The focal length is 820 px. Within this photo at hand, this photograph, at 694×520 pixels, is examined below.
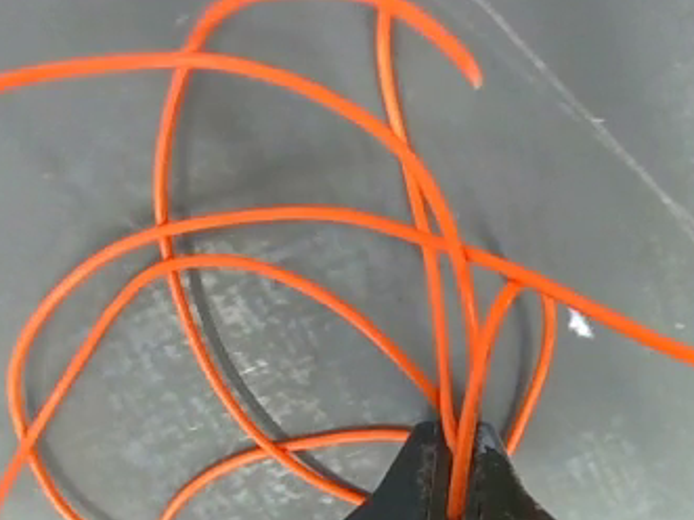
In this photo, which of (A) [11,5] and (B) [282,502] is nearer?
(A) [11,5]

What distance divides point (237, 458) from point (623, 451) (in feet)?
0.237

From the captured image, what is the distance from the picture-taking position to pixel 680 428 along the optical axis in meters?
0.140

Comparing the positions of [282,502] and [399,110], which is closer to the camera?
[399,110]

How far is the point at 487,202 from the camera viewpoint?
13.4 centimetres

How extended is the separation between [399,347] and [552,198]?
0.122 ft

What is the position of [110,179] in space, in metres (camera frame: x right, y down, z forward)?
(-0.039, -0.013, 0.143)

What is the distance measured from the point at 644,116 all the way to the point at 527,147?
1.9cm

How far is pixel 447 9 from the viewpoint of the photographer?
0.126 meters

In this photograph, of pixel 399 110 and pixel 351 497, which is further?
pixel 351 497

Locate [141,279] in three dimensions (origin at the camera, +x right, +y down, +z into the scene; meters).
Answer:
(-0.035, 0.004, 0.147)

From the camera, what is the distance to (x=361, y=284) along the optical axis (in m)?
0.141

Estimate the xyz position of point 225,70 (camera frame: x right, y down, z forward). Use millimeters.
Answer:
(-18, -29, 134)

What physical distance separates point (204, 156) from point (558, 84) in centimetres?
5.8

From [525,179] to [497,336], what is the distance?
2.8cm

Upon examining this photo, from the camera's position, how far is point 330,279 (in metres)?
0.142

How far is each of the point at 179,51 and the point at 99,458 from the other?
7.8cm

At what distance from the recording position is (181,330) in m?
0.149

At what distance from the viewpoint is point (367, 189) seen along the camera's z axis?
0.136 metres

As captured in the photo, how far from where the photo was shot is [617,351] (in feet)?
0.452

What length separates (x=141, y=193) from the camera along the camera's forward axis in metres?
0.142
